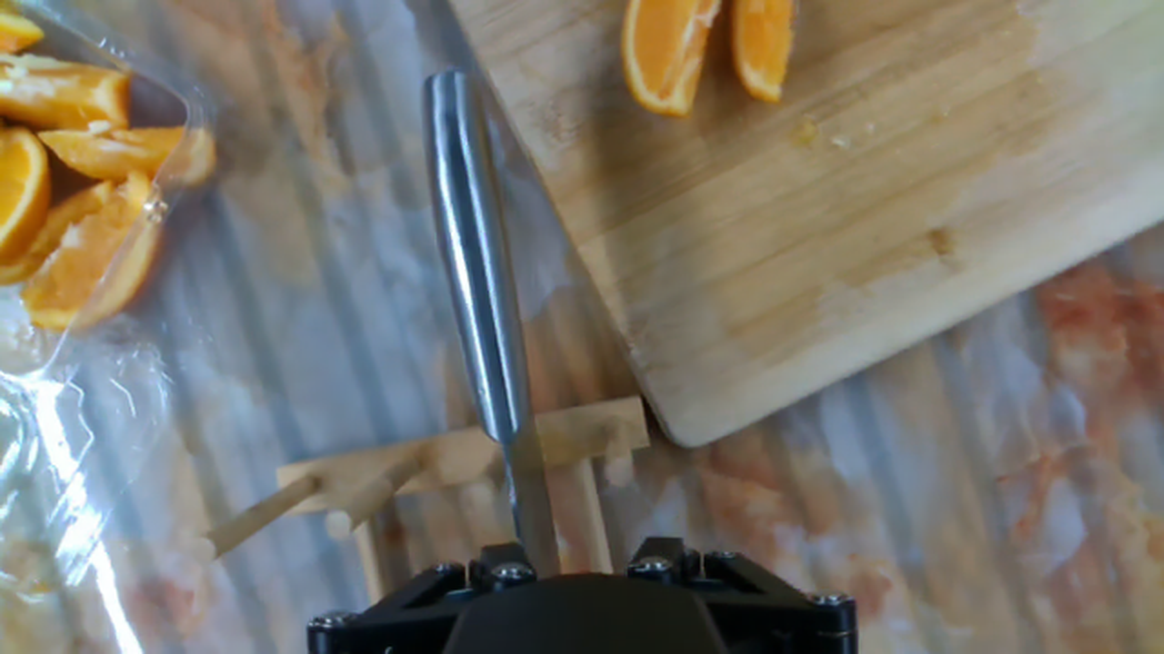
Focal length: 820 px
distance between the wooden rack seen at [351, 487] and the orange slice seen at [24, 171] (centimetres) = 18
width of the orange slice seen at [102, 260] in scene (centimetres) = 4
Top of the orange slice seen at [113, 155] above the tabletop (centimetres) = 3
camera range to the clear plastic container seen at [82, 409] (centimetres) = 36
